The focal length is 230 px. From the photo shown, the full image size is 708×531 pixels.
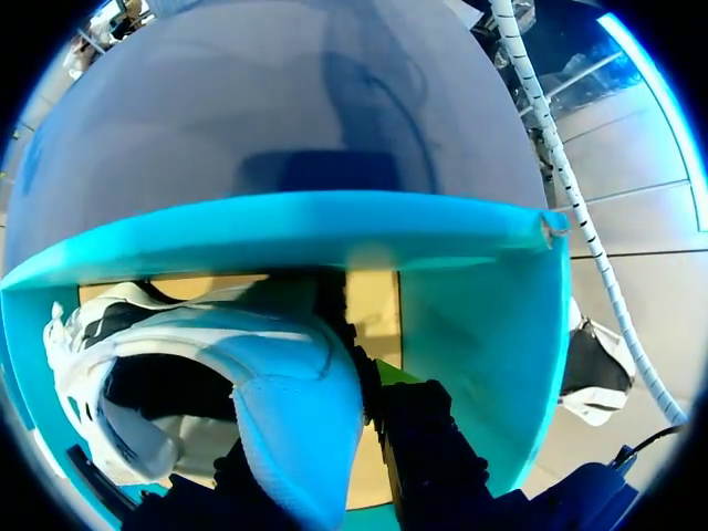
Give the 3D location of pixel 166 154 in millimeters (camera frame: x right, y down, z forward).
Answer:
(-181, -113, 152)

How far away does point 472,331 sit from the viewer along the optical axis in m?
0.088

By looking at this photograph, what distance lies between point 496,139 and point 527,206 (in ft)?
0.291

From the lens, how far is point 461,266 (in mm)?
96

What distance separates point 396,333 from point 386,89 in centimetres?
24.0

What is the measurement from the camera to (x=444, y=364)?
0.369 ft

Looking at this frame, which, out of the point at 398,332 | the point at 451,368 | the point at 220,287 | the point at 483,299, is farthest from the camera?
the point at 398,332

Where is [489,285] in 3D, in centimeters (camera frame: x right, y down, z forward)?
(5.2, 0.6, 7.8)

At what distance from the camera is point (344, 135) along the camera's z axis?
18.1cm

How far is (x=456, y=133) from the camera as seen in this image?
0.658ft

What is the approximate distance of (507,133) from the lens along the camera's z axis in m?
0.216

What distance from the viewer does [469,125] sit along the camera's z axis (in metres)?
0.205

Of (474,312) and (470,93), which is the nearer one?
(474,312)

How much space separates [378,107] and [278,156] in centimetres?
10.9

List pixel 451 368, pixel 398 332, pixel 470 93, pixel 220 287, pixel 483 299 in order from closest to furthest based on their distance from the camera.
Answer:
pixel 483 299 → pixel 451 368 → pixel 220 287 → pixel 398 332 → pixel 470 93

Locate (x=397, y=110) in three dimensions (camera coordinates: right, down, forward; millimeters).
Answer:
(45, -160, 190)

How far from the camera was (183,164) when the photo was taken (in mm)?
156

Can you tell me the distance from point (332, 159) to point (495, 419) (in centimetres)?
20.3

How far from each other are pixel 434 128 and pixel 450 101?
0.206 feet

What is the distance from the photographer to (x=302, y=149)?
6.87 inches

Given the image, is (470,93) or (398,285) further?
(470,93)

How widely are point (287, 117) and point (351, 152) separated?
0.227 feet

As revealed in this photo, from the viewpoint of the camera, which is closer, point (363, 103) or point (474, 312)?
point (474, 312)
